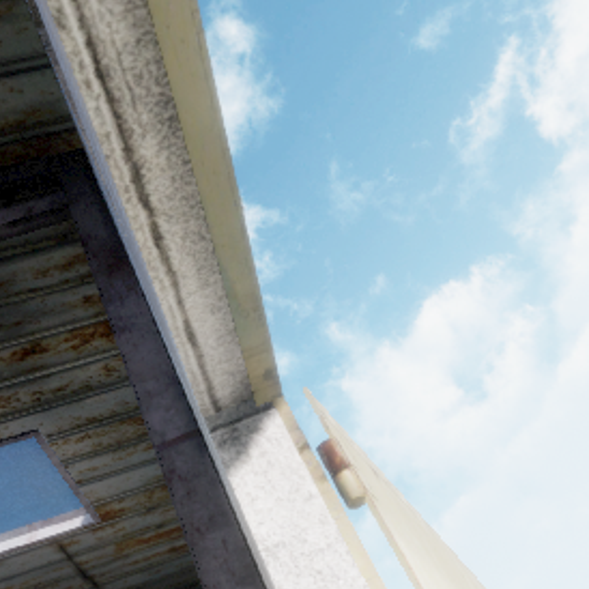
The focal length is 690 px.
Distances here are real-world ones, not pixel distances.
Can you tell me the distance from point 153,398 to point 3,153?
9.11 ft

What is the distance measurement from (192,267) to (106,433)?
6646 mm

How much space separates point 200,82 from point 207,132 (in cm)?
10

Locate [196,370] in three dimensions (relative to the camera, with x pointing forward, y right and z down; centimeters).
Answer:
(187, -25, 22)

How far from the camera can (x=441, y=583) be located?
198 cm

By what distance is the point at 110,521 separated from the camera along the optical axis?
8.91 m

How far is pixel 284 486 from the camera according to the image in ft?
5.89

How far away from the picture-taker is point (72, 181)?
5413mm

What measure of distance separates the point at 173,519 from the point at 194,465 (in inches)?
251

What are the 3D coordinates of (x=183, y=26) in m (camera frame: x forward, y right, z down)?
(1.30, -0.19, -0.46)

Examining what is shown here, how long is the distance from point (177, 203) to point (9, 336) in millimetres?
5640

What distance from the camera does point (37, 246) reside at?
6.13 m

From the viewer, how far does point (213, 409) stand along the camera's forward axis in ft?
6.55

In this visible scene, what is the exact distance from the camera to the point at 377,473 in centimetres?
232

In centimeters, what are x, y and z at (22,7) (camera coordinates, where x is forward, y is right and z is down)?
(499, -175, -184)

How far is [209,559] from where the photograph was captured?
3.03m

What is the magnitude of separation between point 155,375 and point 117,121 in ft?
8.71

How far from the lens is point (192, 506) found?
128 inches
